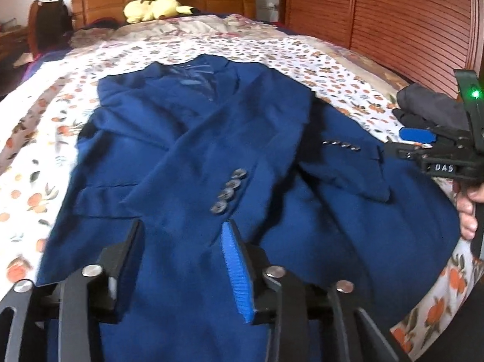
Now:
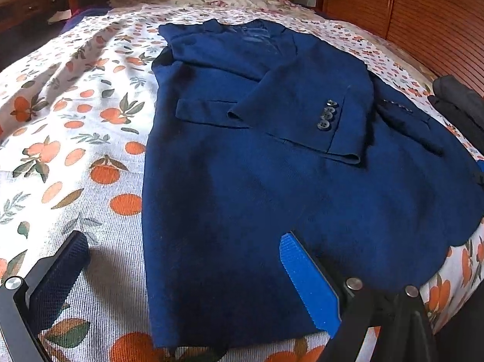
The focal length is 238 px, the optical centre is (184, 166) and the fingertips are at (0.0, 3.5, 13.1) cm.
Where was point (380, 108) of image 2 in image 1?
[303, 167]
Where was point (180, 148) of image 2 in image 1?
[67, 252]
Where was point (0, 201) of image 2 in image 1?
out of view
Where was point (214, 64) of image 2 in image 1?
[130, 133]
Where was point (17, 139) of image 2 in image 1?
out of view
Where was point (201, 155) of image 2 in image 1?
[84, 258]
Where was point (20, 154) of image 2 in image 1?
out of view
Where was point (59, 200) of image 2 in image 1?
out of view
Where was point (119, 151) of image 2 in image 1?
[30, 249]
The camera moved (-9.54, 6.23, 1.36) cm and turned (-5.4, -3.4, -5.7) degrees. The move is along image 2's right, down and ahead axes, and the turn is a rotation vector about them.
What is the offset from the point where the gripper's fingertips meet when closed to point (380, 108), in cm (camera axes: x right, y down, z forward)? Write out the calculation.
Same point in image 1: (303, 167)
Lens distortion: too large to triangulate
Depth ≈ 20.6 cm
Right of the camera ≈ 23.5 cm
Down from the camera ≈ -7.0 cm
Offset = (right, down, depth) − fingertips = (23.5, -7.0, 20.6) − (0.0, 3.5, 13.1) = (23.5, -10.5, 7.5) cm
Is that point where the fingertips would close? no
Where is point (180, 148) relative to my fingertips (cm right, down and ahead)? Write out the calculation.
Same point in image 1: (67, 252)
Lens distortion: too large to triangulate
Depth ≈ 18.2 cm
Right of the camera = (x − centre x) × depth ÷ focal length = (180 − 184) × 18.2 ÷ 238 = -0.3 cm
Down from the camera = (y − centre y) × depth ÷ focal length = (148 − 166) × 18.2 ÷ 238 = -1.4 cm
Offset = (right, down, depth) − fingertips = (-0.3, -1.4, 18.2) − (0.0, 3.5, 13.1) = (-0.3, -4.9, 5.1) cm
Is that point where the fingertips would close? no
